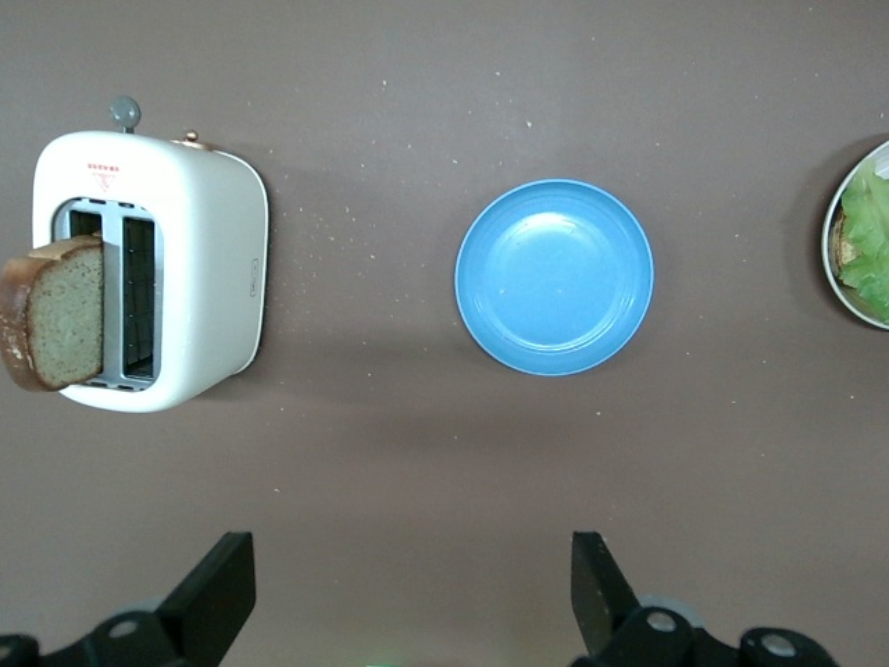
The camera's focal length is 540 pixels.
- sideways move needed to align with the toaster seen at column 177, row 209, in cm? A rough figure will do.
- 20 cm left
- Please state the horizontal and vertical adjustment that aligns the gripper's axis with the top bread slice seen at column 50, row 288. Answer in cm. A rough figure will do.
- 26 cm left, then 8 cm up
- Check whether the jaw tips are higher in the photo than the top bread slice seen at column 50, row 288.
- no
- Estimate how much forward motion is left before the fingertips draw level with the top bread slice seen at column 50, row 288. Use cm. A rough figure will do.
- 21 cm
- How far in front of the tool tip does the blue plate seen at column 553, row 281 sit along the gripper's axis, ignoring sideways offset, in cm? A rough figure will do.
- 40 cm
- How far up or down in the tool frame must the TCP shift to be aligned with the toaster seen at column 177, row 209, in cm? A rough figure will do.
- 14 cm up
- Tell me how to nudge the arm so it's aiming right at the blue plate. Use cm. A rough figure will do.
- 12 cm right, then 9 cm up
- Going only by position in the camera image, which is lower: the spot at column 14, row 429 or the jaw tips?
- the jaw tips
